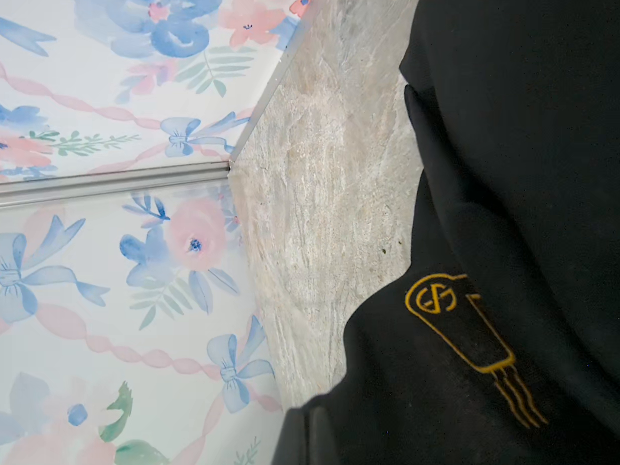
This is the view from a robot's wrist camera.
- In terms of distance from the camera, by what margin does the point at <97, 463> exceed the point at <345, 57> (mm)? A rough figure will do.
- 282 millimeters
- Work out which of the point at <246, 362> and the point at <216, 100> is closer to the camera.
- The point at <216, 100>
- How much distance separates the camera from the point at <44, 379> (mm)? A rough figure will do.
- 577 millimeters
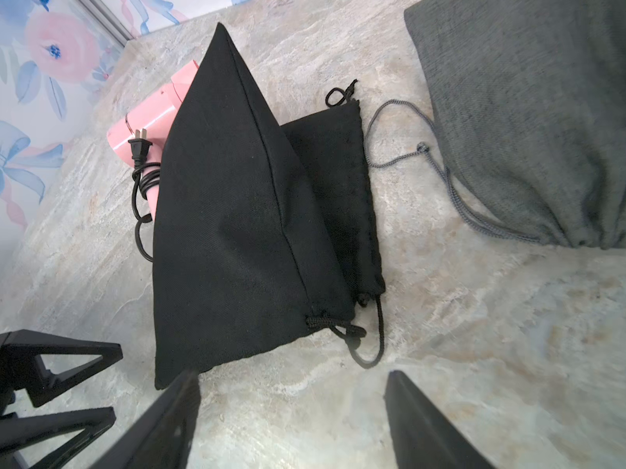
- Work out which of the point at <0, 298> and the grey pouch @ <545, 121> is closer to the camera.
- The grey pouch @ <545, 121>
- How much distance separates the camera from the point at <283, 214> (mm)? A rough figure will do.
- 223 millimeters
